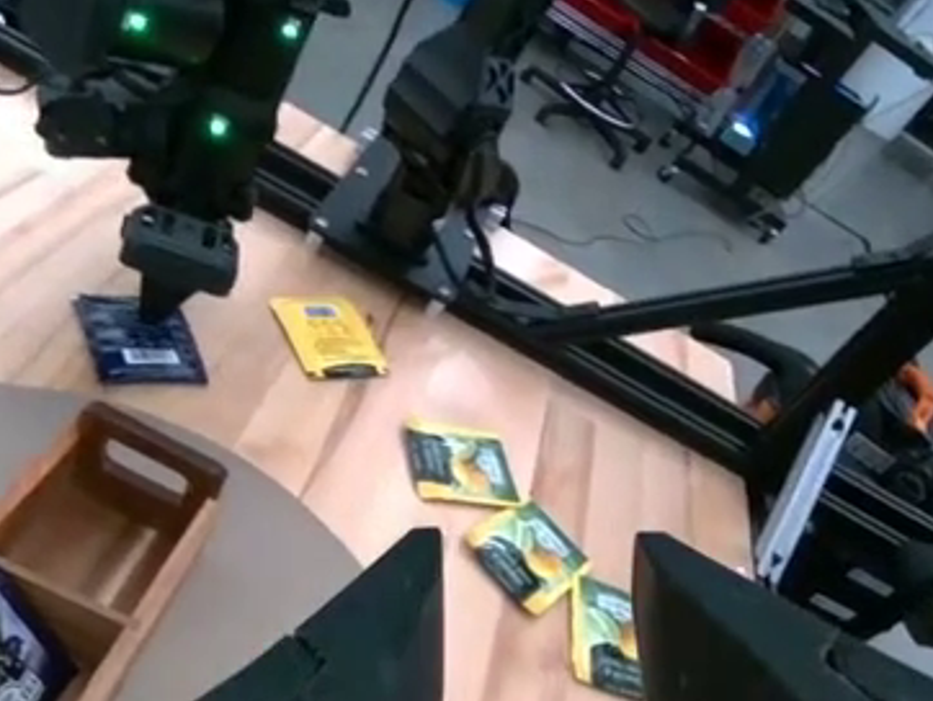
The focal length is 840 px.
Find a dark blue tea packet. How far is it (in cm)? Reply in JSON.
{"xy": [145, 354], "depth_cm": 48.8}
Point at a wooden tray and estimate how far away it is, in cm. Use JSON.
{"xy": [94, 529], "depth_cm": 39.2}
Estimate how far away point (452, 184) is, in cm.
61.6
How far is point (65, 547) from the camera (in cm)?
37.9
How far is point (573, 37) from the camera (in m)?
4.06
